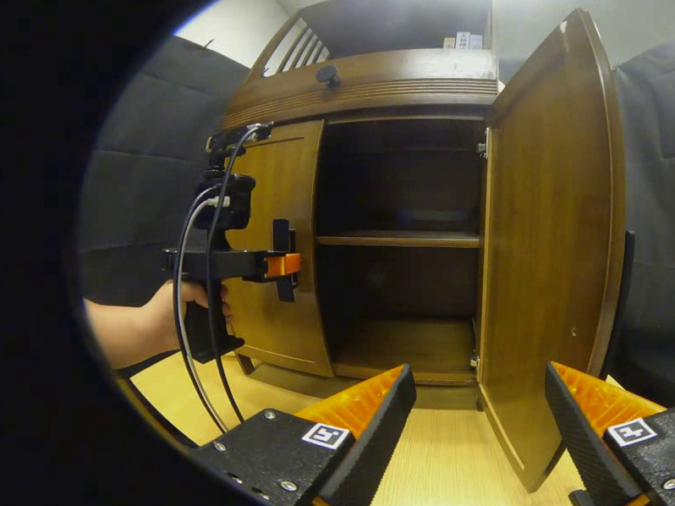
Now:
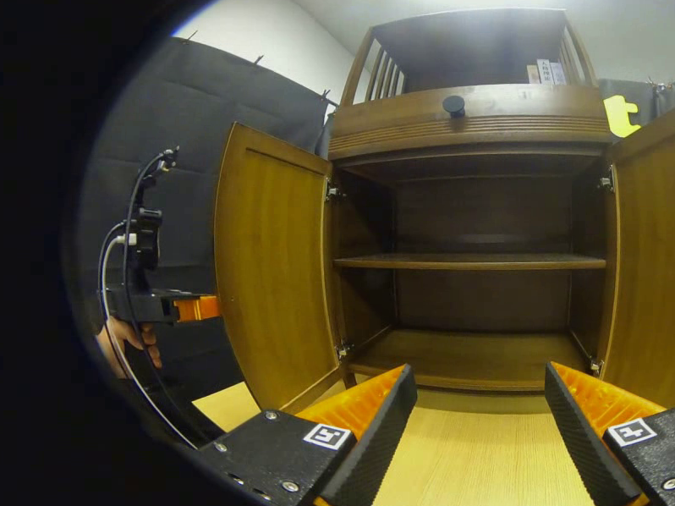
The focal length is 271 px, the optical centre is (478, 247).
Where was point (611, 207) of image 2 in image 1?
[485, 177]
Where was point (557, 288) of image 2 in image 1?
[458, 270]
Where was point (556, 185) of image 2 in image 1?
[458, 160]
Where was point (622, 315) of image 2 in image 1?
[491, 302]
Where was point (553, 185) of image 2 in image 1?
[455, 160]
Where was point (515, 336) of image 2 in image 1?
[412, 319]
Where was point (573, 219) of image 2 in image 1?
[472, 196]
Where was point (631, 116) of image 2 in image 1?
hidden
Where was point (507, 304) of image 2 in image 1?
[404, 285]
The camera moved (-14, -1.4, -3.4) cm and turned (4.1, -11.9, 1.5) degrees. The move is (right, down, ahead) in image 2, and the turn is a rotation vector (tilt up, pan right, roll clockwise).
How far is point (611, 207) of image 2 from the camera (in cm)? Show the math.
In image 1: (485, 177)
Lens distortion: too large to triangulate
Depth by eye ≈ 43.1 cm
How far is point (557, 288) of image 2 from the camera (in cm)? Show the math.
In image 1: (458, 270)
Lens distortion: too large to triangulate
Depth by eye ≈ 80.7 cm
